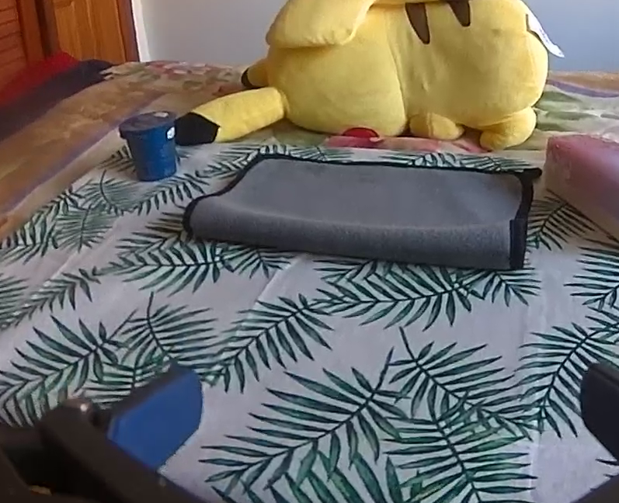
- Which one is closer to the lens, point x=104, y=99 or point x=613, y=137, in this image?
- Point x=613, y=137
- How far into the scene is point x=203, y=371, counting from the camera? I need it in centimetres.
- 35.5 cm
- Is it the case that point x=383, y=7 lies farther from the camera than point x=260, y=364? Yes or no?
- Yes
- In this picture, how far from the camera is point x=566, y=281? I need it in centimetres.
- 39.5 cm
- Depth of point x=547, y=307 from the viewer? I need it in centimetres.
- 37.2 cm
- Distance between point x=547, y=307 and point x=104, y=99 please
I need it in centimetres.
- 77.7 cm
